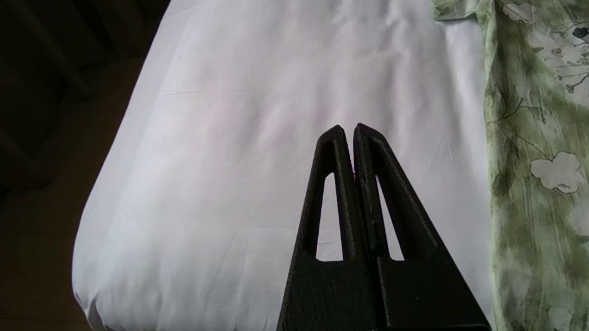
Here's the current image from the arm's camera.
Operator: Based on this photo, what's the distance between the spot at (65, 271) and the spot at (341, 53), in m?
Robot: 0.968
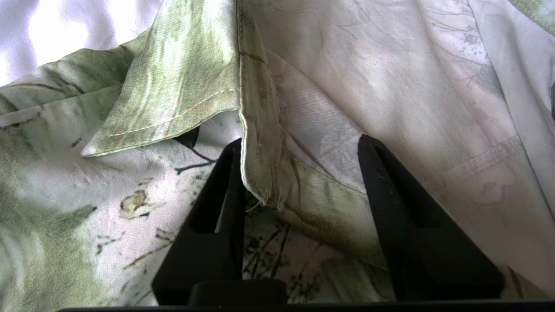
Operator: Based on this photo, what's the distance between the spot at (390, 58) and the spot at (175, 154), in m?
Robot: 0.127
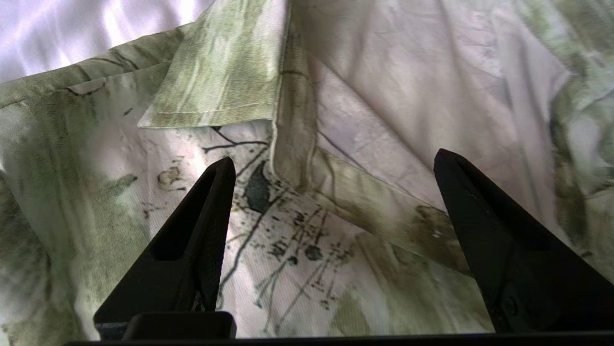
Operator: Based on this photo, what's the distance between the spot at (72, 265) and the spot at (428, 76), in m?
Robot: 0.209
